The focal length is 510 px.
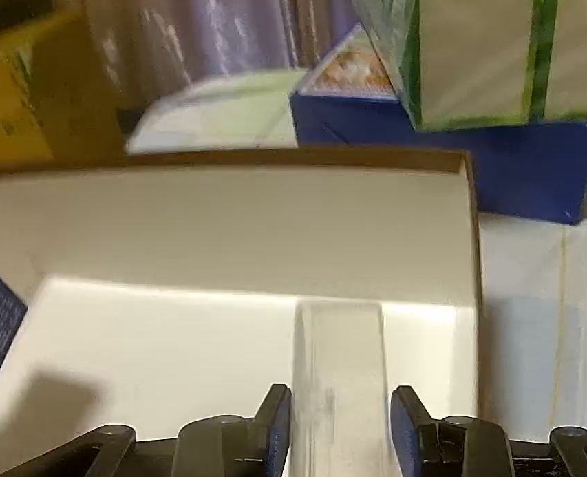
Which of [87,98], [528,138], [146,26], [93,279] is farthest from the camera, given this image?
[146,26]

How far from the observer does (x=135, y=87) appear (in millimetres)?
1744

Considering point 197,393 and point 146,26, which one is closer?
point 197,393

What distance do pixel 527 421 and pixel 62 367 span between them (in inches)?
12.08

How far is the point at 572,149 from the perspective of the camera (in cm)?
31.9

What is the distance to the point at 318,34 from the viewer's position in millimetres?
1347

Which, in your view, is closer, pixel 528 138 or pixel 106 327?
pixel 528 138

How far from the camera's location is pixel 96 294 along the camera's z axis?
1.260ft

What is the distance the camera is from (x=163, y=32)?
5.144ft

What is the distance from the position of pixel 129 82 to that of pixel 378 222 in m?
1.684

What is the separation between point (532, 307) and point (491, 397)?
7.5cm

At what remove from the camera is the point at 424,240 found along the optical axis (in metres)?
0.283

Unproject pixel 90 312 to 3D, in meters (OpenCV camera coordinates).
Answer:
(-0.156, 0.054, 0.371)

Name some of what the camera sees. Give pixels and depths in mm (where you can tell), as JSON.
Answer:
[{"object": "green shrink-wrapped pack", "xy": [537, 33], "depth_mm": 266}, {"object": "dark blue box", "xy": [482, 157]}, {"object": "clear plastic case", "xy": [340, 418]}, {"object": "white box", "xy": [220, 219], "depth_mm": 311}]

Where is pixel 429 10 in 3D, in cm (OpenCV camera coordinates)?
(7.3, -12.9, 26.1)

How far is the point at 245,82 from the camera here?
632mm

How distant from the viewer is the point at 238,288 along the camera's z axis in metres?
0.352

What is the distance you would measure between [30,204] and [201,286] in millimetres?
144
